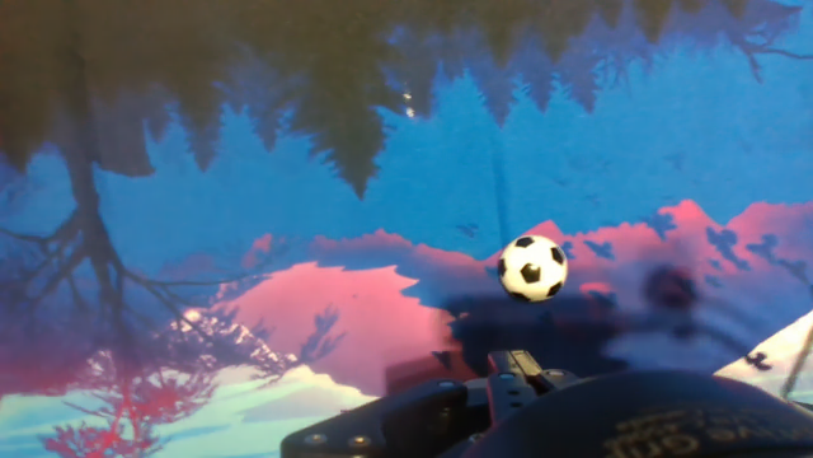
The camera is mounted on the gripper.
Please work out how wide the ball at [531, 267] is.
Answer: 3.5 cm.
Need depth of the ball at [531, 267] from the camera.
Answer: 29.2 cm.
